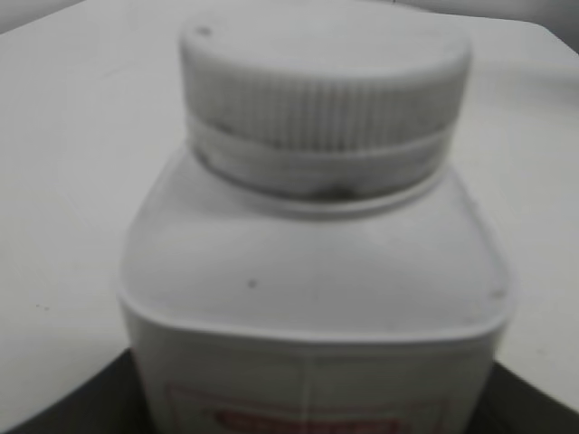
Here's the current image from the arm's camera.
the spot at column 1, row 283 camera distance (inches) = 6.6
